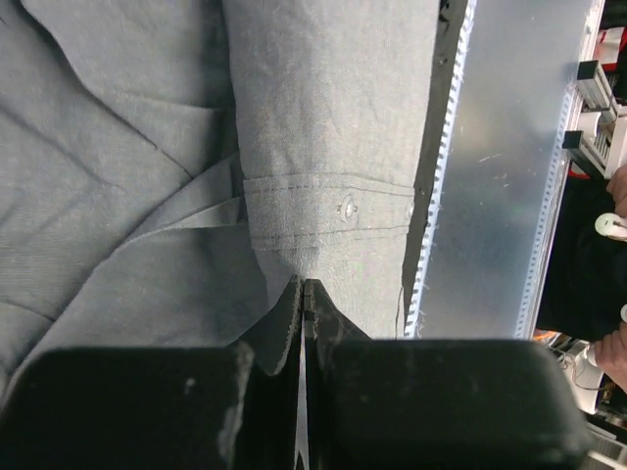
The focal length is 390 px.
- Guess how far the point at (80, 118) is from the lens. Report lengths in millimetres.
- 159 millimetres
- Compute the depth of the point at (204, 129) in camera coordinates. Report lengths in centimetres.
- 19.4 centimetres
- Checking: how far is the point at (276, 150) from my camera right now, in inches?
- 6.6 inches
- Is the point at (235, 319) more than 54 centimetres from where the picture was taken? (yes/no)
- no
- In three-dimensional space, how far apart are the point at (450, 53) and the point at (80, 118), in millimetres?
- 313 millimetres
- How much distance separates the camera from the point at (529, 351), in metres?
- 0.034 metres
